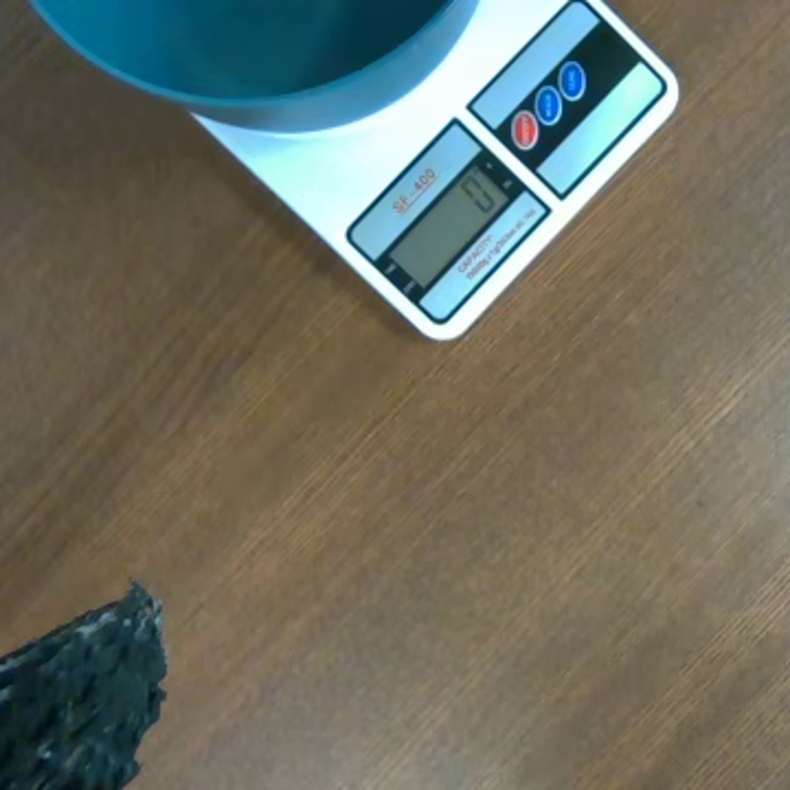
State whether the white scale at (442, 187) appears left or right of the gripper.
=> left
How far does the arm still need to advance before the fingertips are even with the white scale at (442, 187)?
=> 232 millimetres
